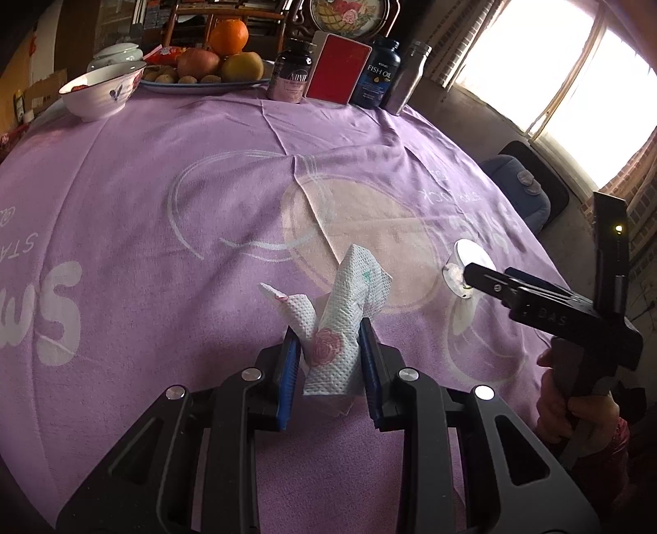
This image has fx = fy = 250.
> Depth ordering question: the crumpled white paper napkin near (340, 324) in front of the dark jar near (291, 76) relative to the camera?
Yes
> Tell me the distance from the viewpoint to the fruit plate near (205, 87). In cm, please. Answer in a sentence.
The camera sees the fruit plate near (205, 87) at a depth of 28.7 centimeters.
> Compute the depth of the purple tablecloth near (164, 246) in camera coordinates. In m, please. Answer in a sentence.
From the lens, the purple tablecloth near (164, 246) is about 0.142 meters away.
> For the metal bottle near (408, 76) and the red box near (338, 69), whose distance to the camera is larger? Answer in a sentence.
Of the metal bottle near (408, 76) and the red box near (338, 69), the one sitting further away is the metal bottle.
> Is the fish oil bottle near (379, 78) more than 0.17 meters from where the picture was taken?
Yes
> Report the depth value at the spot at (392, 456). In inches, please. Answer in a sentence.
The spot at (392, 456) lies at roughly 4.3 inches from the camera.
